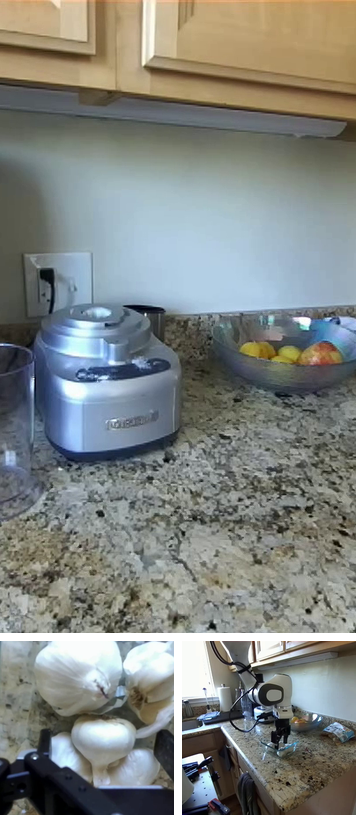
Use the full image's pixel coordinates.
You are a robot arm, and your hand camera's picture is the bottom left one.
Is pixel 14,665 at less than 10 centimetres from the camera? no
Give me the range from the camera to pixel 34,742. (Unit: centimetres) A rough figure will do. 20
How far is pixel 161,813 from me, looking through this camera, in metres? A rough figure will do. 0.09
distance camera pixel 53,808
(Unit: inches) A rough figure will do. 4
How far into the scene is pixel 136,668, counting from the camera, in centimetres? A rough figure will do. 15
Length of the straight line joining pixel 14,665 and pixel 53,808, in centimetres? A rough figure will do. 12
